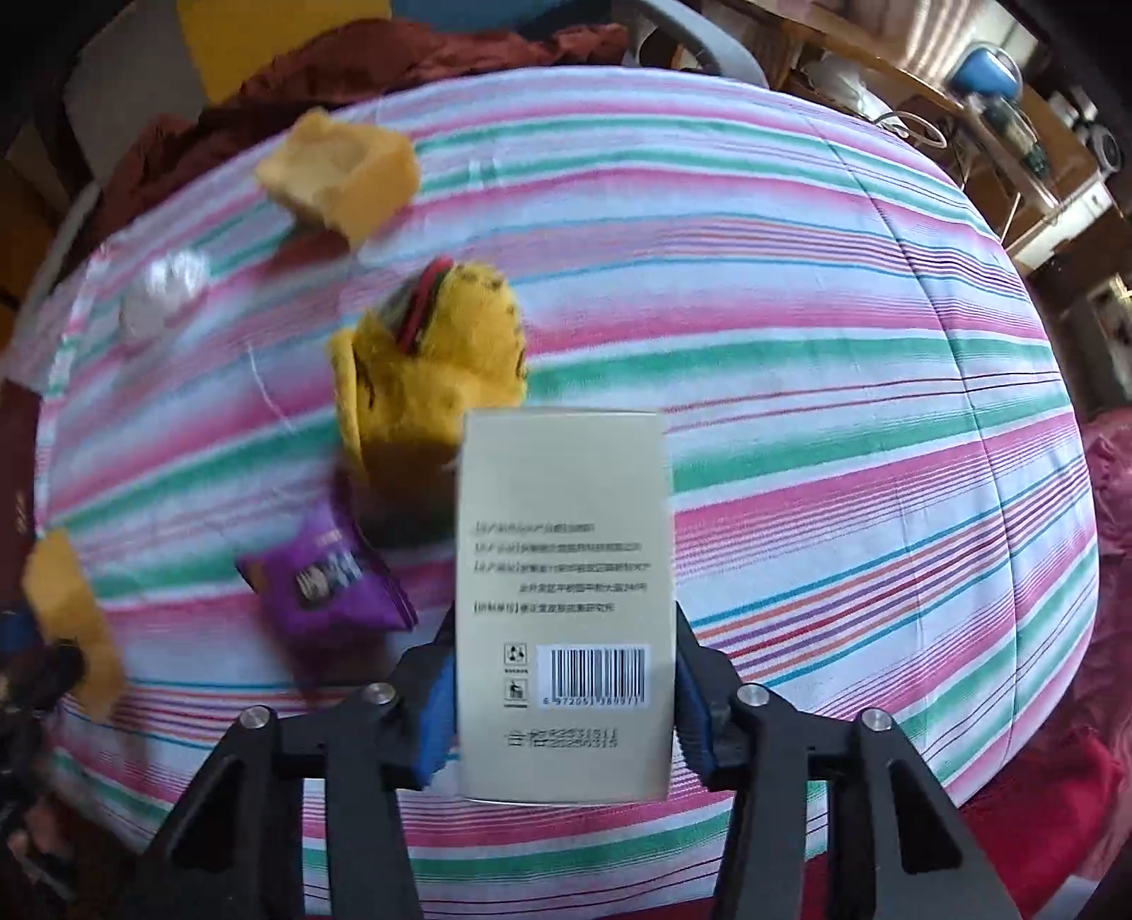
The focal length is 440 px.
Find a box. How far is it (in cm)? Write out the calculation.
Pixel: (564, 522)
Endpoints: (456, 605), (673, 605)
Apparent span = 673 - 456 = 217 px
True span ≈ 4.9 cm
Distance from the camera = focal length × true span / apparent span = 440 × 4.9 / 217 = 9.9 cm
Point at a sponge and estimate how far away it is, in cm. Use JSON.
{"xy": [347, 177], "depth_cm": 13.8}
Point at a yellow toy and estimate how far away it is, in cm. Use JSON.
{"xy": [407, 388], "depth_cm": 11.9}
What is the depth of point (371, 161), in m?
0.14
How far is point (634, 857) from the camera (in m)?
0.12
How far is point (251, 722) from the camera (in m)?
0.06
